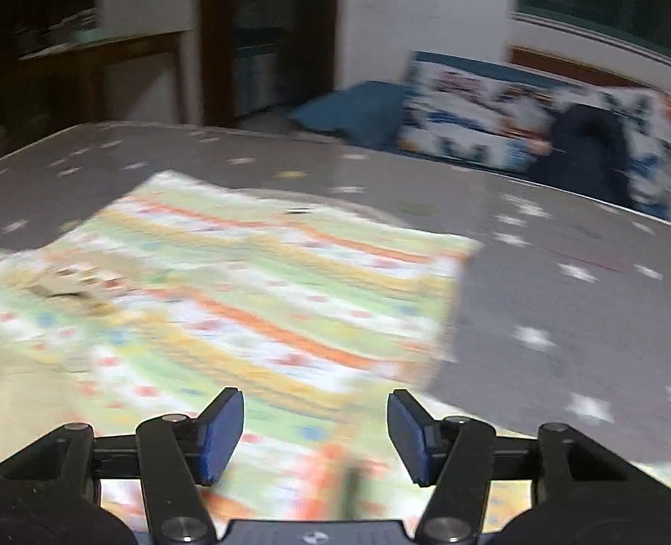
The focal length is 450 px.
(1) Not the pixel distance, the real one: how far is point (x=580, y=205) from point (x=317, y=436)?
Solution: 45.4 centimetres
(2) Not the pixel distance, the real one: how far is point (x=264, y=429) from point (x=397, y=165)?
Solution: 40.0 centimetres
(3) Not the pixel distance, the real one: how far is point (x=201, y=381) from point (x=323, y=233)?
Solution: 18.2 centimetres
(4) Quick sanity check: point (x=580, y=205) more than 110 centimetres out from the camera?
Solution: no
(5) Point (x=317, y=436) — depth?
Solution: 20.4 centimetres
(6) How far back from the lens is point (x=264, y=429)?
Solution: 20.4 centimetres
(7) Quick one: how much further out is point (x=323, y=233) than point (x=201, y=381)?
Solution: 14.5 centimetres
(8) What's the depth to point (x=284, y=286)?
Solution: 31.2 centimetres
